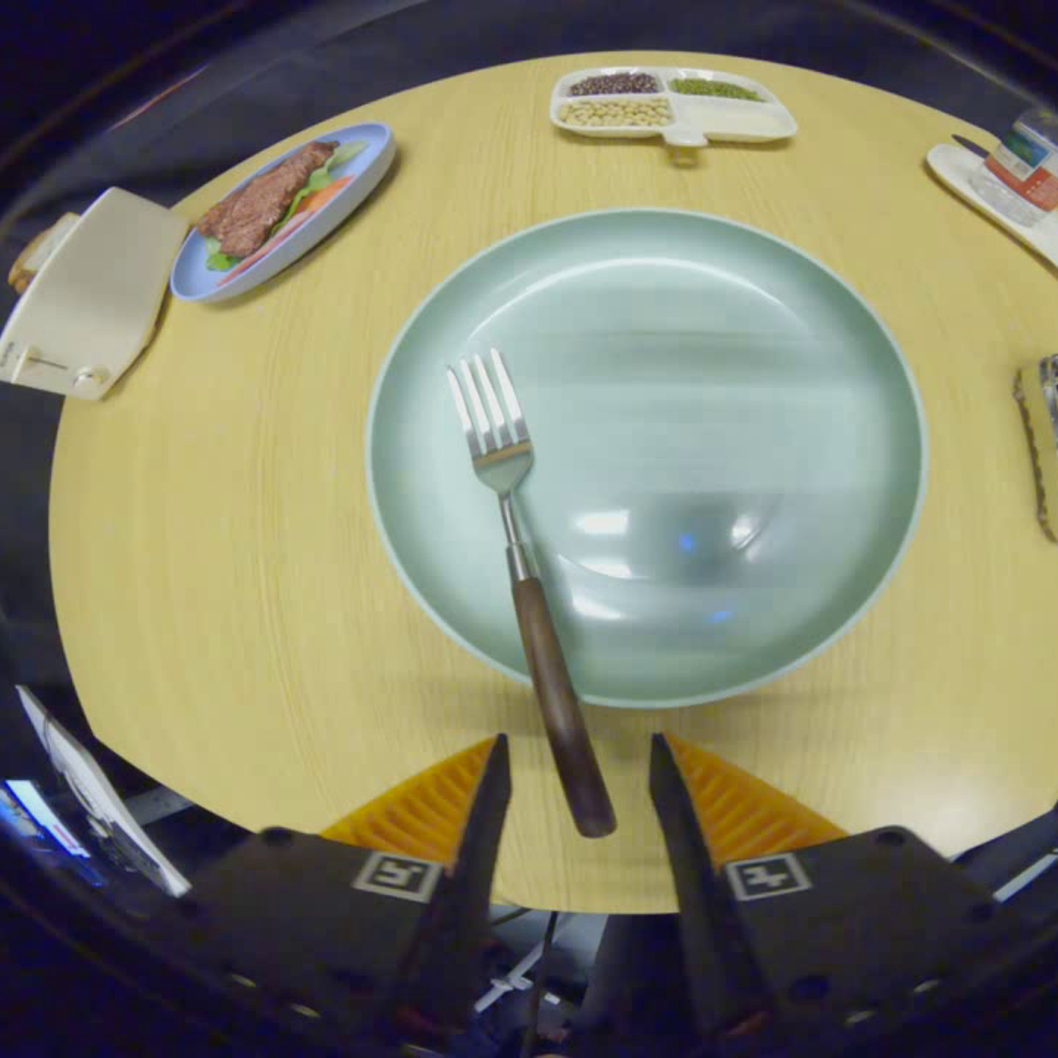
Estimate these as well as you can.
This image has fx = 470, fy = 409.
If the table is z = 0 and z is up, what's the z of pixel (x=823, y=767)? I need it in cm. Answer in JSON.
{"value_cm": 0.0}
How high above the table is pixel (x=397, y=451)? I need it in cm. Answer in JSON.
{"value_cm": 2.1}
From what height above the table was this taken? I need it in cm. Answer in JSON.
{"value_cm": 16.5}
